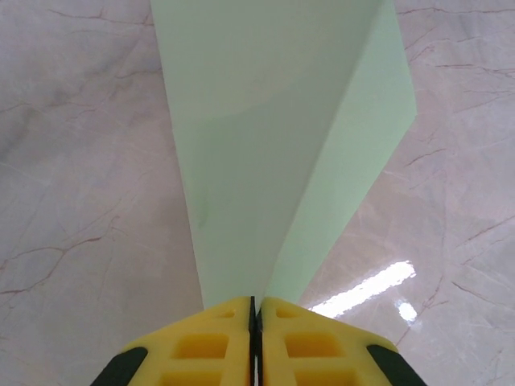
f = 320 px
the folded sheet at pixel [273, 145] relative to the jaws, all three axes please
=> 7 millimeters right, 37 millimeters up and 47 millimeters forward
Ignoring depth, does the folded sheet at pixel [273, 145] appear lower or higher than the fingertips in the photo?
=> higher
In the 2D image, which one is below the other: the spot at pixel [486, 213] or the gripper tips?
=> the gripper tips
